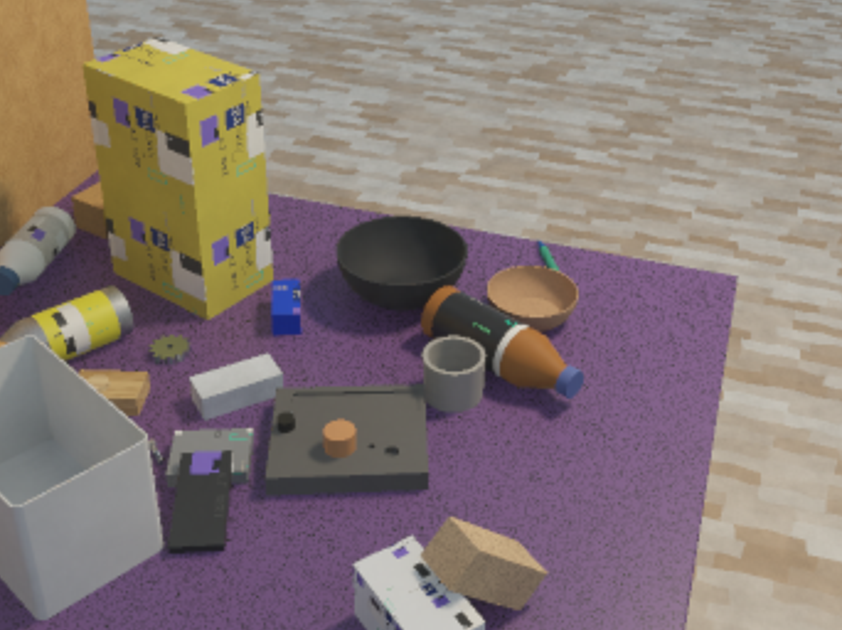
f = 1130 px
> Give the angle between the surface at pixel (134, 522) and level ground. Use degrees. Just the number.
90
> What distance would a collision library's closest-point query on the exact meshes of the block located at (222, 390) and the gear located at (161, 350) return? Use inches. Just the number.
2
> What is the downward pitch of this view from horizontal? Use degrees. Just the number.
36
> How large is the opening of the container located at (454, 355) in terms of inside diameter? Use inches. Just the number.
2
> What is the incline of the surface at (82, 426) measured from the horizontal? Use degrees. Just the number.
90
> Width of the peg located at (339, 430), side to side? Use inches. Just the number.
1
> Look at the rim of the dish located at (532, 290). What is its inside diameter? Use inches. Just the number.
4
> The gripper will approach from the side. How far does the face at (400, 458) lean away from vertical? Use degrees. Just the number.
86
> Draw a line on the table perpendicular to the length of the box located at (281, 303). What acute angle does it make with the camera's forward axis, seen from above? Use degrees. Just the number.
84
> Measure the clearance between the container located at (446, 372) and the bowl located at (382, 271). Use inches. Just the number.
3
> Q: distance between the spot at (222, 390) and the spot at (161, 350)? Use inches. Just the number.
5
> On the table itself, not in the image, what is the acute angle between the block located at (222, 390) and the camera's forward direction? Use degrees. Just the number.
62
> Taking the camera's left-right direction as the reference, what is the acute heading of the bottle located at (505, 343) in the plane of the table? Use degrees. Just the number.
44
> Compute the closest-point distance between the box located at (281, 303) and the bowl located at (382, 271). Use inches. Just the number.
2
